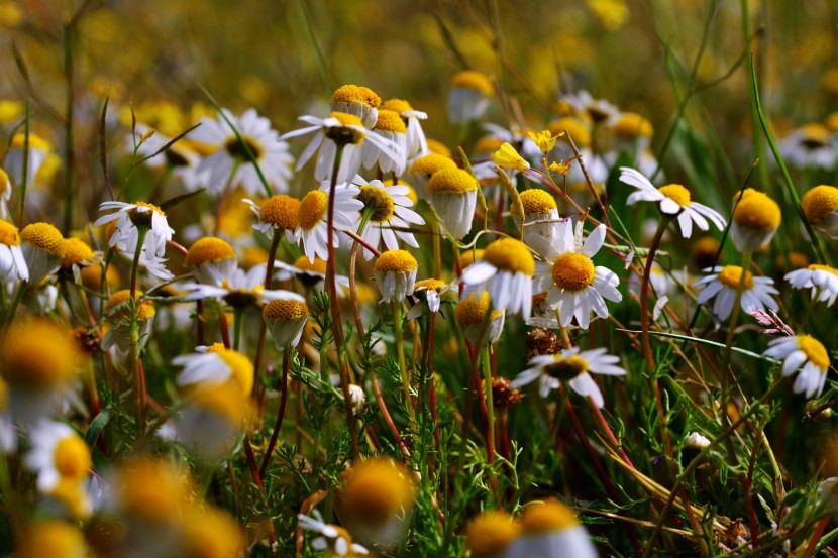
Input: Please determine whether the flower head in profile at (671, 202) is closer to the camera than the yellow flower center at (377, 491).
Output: No
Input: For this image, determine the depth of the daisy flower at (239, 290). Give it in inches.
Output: 9.7 inches
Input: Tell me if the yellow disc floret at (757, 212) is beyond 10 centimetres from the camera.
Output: Yes
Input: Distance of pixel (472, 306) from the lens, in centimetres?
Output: 24.7 centimetres
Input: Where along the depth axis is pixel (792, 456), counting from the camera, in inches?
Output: 12.8 inches
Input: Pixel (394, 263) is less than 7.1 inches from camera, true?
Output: No
